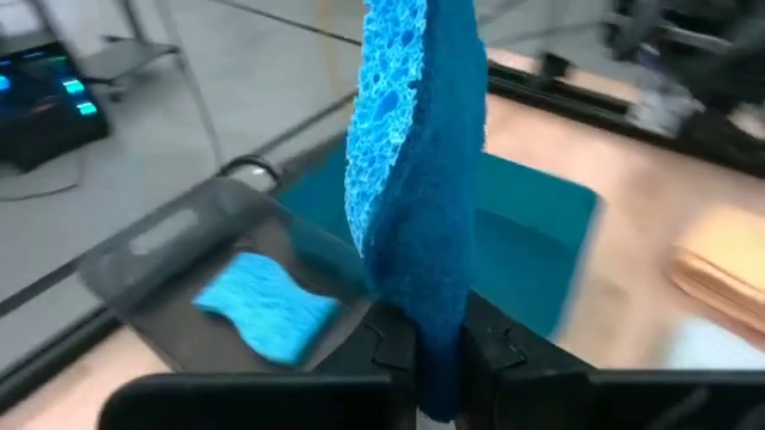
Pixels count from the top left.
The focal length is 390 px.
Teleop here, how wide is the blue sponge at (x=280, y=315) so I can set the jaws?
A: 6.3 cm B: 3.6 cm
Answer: A
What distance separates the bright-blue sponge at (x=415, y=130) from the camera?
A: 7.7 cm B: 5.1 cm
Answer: A
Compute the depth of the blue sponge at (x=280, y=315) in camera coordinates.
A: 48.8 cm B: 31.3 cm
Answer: B
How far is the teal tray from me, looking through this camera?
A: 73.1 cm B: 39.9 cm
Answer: B
